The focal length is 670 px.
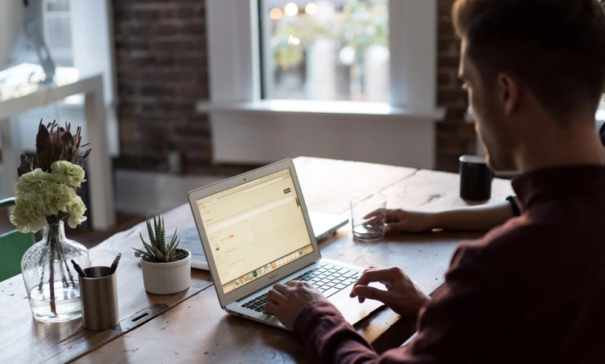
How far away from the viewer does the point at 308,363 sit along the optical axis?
114cm

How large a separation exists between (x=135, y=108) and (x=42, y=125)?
270cm

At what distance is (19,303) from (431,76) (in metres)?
2.33

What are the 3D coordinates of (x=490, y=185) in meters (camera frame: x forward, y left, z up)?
(2.03, -0.57, -0.01)

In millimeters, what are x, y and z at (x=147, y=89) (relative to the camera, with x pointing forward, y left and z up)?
(3832, 890, 531)

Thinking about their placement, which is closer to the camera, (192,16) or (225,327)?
(225,327)

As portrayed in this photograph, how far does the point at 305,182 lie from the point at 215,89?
157cm

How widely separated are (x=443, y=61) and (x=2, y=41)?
85.7 inches

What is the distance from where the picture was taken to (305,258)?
1525mm

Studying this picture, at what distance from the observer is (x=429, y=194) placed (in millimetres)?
2109

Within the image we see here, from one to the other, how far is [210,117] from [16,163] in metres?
1.06

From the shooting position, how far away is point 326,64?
11.9 ft

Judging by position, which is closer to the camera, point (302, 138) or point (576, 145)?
point (576, 145)

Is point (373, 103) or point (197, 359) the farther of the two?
point (373, 103)

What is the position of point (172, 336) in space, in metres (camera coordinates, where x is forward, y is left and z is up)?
(1.22, 0.24, -0.28)

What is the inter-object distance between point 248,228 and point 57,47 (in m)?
2.99

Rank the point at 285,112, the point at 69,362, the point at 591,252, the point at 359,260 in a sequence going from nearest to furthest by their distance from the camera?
the point at 591,252 → the point at 69,362 → the point at 359,260 → the point at 285,112

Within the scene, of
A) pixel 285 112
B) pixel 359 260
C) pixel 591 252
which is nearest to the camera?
pixel 591 252

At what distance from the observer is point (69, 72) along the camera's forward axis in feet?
12.7

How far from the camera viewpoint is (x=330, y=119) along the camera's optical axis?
11.3 ft

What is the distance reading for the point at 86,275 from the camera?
1.26 metres

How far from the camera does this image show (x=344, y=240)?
1730mm

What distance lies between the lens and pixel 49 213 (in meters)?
1.23
